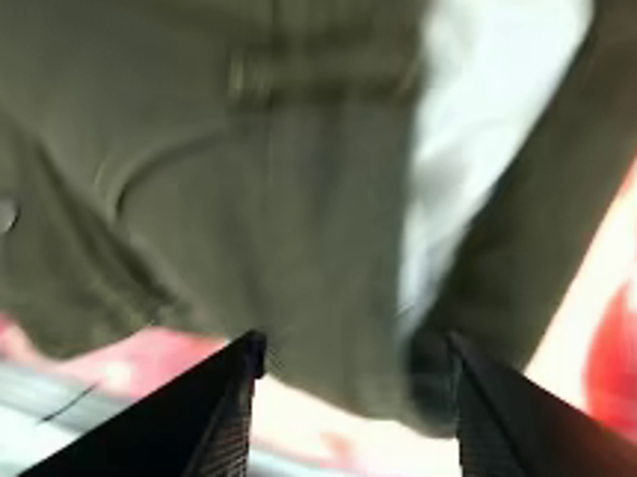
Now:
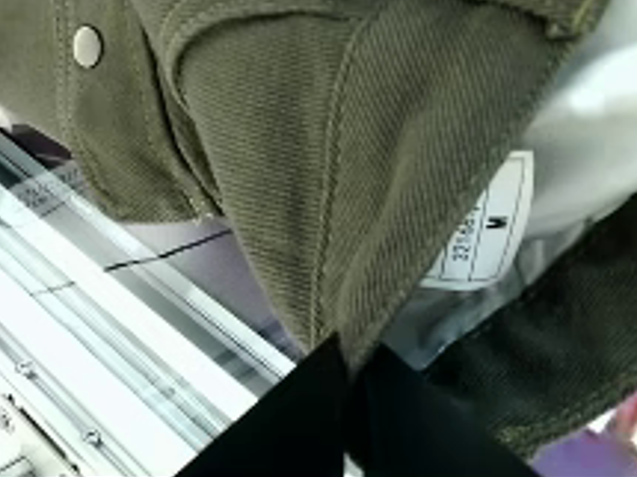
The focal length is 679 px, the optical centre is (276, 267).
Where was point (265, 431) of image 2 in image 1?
on the gripper
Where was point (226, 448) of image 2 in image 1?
on the gripper
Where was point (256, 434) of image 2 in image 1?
on the gripper
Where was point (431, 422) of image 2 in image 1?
on the gripper
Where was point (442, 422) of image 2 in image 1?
on the gripper
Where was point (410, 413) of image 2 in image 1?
on the gripper
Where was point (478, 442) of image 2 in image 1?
on the gripper
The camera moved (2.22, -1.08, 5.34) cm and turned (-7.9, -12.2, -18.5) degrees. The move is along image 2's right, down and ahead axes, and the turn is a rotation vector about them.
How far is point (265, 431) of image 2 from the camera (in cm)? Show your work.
Same point in image 1: it moves with the camera, so can't triangulate
Depth ≈ 11.2 cm
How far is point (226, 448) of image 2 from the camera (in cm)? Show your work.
Same point in image 1: it moves with the camera, so can't triangulate
Depth ≈ 10.6 cm
